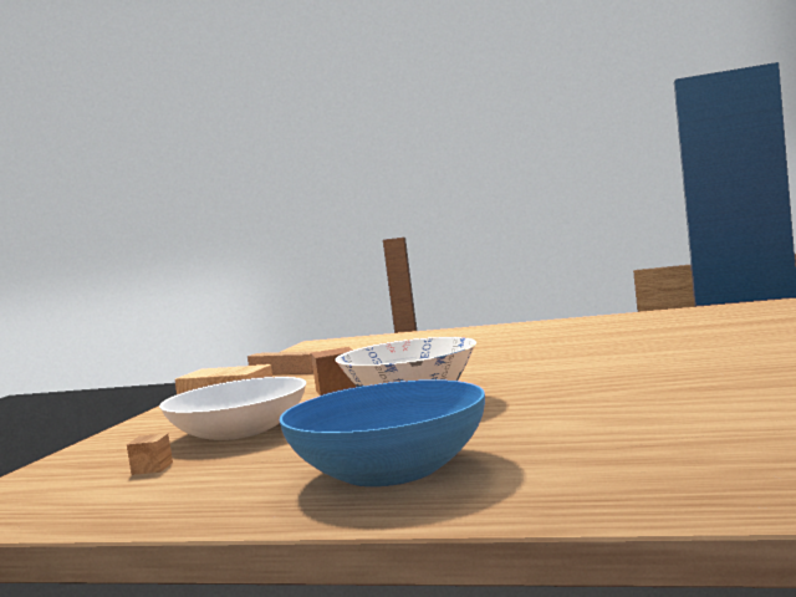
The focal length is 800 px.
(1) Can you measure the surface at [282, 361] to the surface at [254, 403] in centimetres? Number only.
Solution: 38
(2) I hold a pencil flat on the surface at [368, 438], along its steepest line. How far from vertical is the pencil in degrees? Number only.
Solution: 7
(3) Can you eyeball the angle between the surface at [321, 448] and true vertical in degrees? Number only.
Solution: 18
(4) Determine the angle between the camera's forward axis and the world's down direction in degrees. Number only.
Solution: 85
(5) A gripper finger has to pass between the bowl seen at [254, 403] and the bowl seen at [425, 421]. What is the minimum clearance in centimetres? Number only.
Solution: 10
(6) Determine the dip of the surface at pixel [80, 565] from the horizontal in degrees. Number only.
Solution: 90
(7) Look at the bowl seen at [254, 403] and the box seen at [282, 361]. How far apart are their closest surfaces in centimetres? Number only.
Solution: 22
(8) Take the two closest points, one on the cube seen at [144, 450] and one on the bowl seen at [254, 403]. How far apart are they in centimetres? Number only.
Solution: 3
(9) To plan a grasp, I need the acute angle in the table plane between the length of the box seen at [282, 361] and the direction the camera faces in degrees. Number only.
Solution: 58
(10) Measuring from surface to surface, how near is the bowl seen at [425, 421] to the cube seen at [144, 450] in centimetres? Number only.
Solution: 14
